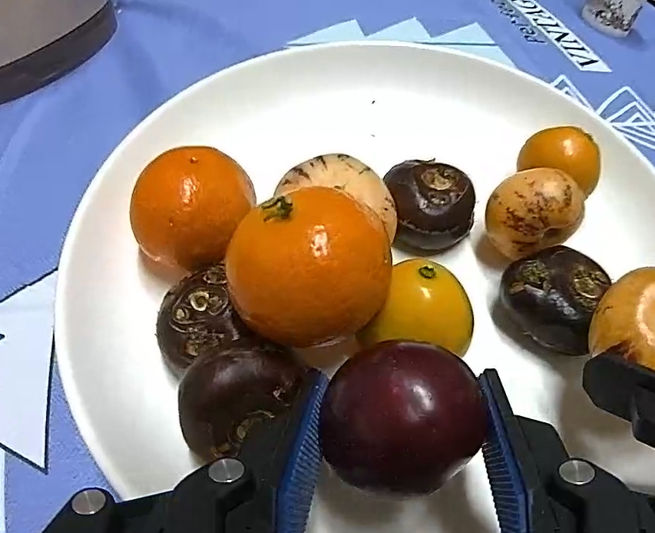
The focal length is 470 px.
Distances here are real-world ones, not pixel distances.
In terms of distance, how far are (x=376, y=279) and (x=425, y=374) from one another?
3.5 cm

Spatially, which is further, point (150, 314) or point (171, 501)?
point (150, 314)

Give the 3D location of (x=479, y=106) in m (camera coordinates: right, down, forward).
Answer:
(0.080, -0.087, 0.234)

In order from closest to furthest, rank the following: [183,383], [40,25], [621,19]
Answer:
[183,383] < [40,25] < [621,19]

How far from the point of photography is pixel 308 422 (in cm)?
9.9

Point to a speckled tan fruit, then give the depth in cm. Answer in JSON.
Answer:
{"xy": [533, 212], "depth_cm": 15.9}

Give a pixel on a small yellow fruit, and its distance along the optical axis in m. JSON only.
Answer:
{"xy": [425, 304], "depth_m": 0.134}

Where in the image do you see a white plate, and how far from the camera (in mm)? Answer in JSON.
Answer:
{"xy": [219, 108], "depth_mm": 216}

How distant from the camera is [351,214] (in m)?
0.123

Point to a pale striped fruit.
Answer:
(344, 184)

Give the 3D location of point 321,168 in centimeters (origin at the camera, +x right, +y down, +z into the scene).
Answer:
(-0.3, -3.5, 16.8)

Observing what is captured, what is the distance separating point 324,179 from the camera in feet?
0.541

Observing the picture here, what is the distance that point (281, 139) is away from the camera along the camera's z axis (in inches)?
8.94

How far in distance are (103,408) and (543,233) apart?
0.532ft

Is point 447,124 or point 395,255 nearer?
point 395,255

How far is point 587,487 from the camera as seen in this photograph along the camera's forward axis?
0.214ft

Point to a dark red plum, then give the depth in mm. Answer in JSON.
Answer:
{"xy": [402, 416], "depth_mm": 95}

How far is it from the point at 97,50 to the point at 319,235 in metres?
0.320

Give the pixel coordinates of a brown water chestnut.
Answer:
(238, 399)

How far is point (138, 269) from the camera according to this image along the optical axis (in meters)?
0.177

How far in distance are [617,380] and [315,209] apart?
9.5 cm

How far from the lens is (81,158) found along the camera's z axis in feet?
0.785

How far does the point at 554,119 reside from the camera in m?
0.217
